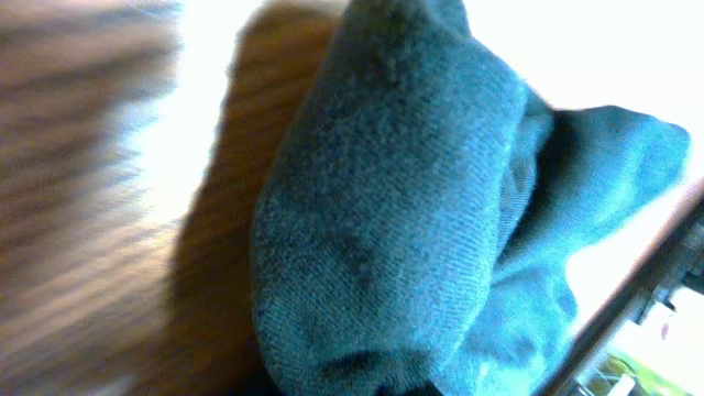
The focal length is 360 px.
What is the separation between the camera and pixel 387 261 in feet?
0.221

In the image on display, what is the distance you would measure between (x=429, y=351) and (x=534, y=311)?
66 mm

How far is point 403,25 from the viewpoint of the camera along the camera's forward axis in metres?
0.067

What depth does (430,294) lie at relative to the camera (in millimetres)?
69

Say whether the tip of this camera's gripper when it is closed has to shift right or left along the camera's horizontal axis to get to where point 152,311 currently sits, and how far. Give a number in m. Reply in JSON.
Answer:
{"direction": "left", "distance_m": 0.042}

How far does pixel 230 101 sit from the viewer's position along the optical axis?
67 millimetres

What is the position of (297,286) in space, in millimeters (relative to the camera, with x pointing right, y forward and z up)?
(-11, 69, -17)

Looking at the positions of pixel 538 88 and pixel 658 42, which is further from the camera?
pixel 658 42

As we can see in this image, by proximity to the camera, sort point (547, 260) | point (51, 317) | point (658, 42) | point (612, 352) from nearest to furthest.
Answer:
point (51, 317), point (547, 260), point (658, 42), point (612, 352)

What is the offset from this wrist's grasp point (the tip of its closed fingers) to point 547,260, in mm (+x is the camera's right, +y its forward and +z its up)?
(62, 17, 14)

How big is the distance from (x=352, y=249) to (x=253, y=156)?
2.8cm

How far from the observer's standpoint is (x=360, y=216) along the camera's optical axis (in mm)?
68

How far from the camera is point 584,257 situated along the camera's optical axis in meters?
0.246

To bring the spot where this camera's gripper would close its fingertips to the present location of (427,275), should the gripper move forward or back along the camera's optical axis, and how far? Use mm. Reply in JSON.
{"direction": "back", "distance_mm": 27}

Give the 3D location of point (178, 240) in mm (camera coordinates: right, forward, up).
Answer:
(-35, 72, -8)

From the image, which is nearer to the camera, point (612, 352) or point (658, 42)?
point (658, 42)

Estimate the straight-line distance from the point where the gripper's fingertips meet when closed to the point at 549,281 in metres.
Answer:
0.072

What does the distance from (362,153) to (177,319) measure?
0.056 meters

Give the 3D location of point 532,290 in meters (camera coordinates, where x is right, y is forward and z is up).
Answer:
(0.059, 0.117, -0.030)

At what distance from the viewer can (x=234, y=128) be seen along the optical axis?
0.230 feet

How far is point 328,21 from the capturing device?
0.237ft

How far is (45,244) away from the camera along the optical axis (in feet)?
0.194

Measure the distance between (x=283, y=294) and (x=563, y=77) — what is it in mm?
127

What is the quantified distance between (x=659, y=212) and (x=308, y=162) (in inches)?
15.42

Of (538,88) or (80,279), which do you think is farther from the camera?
(538,88)

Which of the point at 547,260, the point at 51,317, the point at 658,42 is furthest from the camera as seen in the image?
the point at 658,42
